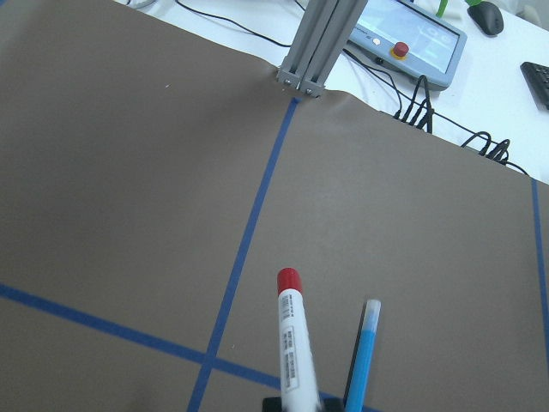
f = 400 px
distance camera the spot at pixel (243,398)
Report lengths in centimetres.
37.5
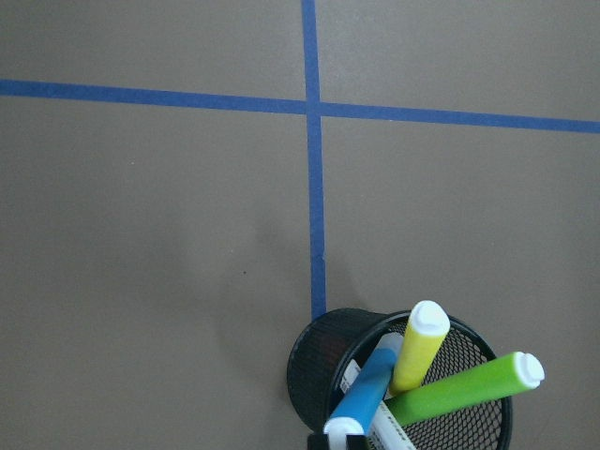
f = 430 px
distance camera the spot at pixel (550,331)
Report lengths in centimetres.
31.9
